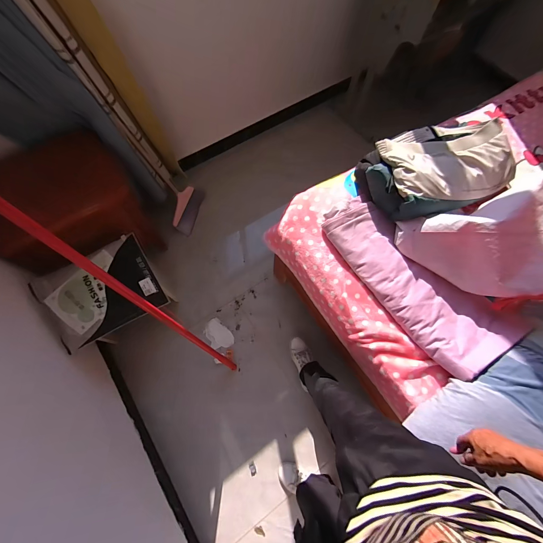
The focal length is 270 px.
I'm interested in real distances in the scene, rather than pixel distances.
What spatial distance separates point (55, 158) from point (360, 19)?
4.743 feet

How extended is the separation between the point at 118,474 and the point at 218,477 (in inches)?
18.94

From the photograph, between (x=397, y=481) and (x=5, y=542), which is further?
(x=5, y=542)

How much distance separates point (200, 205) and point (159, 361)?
0.80 m

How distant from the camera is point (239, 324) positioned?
49.38 inches

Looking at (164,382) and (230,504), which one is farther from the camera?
(164,382)

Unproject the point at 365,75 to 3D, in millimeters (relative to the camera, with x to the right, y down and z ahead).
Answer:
(494, -1027, 1407)

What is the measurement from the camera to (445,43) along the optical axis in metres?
1.37

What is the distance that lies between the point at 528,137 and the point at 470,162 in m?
0.43

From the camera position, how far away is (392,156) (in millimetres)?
806

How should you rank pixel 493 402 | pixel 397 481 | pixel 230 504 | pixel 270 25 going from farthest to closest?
pixel 270 25, pixel 230 504, pixel 493 402, pixel 397 481

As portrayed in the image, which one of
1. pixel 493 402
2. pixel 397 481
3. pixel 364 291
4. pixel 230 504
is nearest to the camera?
pixel 397 481

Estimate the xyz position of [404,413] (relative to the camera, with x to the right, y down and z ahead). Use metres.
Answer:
(0.381, 0.408, 0.771)

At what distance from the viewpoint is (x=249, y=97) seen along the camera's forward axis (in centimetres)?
147.1

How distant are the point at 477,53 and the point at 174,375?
7.540 ft

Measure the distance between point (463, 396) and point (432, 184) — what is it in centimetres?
56.6

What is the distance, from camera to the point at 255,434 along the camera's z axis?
3.624 ft

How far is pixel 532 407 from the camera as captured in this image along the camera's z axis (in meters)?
0.62

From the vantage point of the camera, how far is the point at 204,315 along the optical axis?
1265mm

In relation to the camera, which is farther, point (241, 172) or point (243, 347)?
point (241, 172)

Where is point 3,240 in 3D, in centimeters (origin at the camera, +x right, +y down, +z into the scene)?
(-82.1, -9.5, 82.2)

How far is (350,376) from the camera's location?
3.859 feet

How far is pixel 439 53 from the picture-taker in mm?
1410
